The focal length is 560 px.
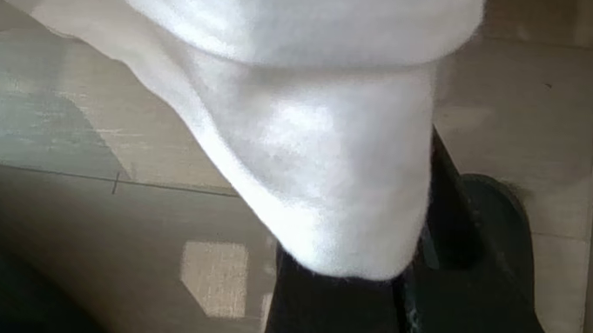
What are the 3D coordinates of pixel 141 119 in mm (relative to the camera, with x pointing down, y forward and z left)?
(-54, 655, 175)

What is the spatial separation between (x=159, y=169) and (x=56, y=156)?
12.1 cm

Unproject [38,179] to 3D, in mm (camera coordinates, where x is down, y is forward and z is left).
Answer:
(14, 669, 293)

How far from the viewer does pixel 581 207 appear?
0.623 meters

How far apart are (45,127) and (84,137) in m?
0.045

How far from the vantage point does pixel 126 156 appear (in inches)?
25.92

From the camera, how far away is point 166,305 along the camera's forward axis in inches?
25.92

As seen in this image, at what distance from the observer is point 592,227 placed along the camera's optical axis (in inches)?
24.39

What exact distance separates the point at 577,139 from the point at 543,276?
158 millimetres

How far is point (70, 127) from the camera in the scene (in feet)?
2.172

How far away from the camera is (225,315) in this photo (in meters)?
0.651

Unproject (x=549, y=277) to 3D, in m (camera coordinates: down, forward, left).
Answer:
(0.124, 0.626, -0.282)

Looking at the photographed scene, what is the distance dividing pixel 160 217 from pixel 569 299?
464mm

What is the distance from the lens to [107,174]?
0.661 metres

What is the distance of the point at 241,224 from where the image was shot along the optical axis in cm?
64.7

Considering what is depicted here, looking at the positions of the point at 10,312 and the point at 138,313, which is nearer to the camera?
the point at 10,312

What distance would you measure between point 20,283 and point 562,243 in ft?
1.762

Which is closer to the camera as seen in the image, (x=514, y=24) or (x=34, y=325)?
(x=34, y=325)

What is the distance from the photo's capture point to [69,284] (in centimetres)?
66.8

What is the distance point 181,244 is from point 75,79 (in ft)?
0.732

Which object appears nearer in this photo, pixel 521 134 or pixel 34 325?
pixel 34 325
